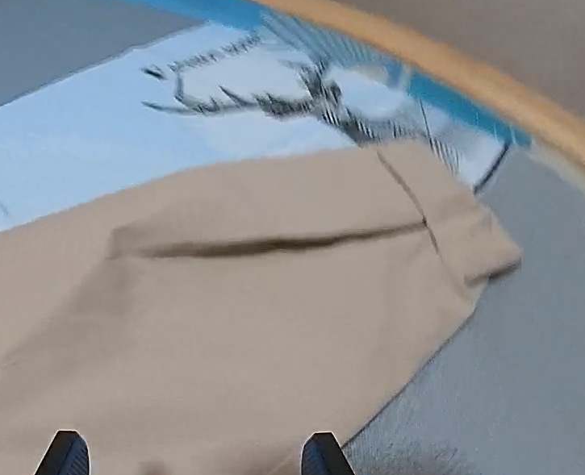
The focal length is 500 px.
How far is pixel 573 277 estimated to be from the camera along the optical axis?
256mm

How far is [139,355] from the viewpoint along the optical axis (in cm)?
19.5

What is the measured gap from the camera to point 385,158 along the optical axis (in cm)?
30.4

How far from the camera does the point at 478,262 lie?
0.25 metres

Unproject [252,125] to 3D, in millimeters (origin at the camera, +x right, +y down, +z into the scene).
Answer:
(-26, -77, 336)

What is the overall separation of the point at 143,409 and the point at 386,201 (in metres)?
0.17

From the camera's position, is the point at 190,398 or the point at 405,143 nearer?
the point at 190,398

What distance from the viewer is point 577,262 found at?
265 millimetres

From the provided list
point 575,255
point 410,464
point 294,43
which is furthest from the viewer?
point 294,43

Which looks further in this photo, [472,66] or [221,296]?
[472,66]

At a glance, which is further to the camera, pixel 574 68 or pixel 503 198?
pixel 574 68

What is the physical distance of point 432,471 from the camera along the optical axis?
0.17 meters

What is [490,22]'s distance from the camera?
67.5cm

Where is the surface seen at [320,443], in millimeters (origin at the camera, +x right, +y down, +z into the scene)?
(8, 47, 107)

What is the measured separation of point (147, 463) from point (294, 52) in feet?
1.23

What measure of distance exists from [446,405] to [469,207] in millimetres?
125

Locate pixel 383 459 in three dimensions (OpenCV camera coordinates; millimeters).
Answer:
(38, 83, 175)

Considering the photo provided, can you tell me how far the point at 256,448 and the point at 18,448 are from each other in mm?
92

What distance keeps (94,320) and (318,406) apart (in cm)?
10.4

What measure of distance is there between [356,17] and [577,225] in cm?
27.7

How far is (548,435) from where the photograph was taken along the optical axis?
18.6 centimetres

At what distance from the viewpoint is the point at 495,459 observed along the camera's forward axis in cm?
17.8

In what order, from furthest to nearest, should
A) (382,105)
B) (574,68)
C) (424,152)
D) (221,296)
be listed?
(574,68) > (382,105) > (424,152) > (221,296)
